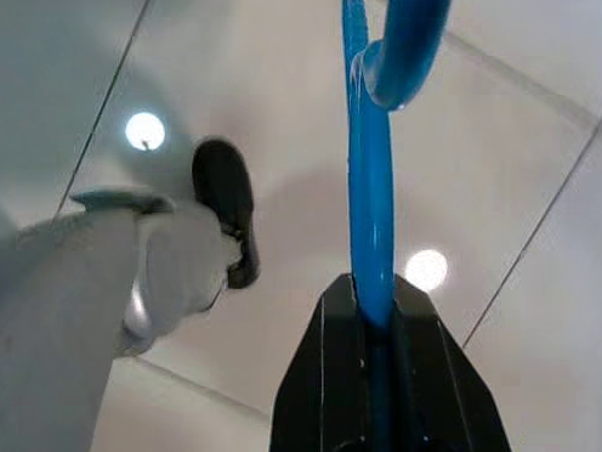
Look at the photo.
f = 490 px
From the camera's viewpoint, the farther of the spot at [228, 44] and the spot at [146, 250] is the spot at [228, 44].
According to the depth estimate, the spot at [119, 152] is 639 mm from the camera.
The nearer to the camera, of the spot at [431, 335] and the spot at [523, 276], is the spot at [431, 335].
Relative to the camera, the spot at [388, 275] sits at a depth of 87 mm.
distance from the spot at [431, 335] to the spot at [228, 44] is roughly 583 mm
